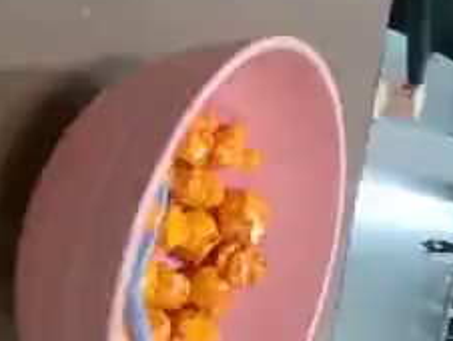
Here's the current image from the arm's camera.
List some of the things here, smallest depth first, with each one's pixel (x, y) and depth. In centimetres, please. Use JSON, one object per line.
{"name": "orange popcorn", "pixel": [195, 149], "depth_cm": 24.3}
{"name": "orange popcorn", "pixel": [229, 141], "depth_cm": 25.1}
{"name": "orange popcorn", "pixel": [191, 187], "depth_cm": 25.6}
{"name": "orange popcorn", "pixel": [175, 233], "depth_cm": 25.7}
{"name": "orange popcorn", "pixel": [165, 287], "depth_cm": 25.8}
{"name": "orange popcorn", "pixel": [203, 233], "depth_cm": 26.7}
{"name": "orange popcorn", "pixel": [241, 215], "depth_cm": 26.7}
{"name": "orange popcorn", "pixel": [209, 291], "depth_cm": 26.9}
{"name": "orange popcorn", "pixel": [237, 263], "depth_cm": 27.0}

